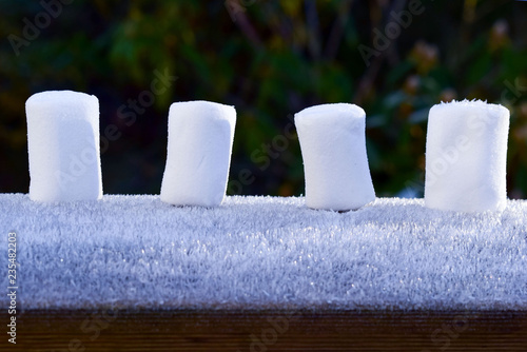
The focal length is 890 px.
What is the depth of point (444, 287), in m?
0.226
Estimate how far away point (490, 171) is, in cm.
29.3
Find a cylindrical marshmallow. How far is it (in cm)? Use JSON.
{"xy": [63, 147], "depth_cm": 29.8}
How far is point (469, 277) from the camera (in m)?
0.229
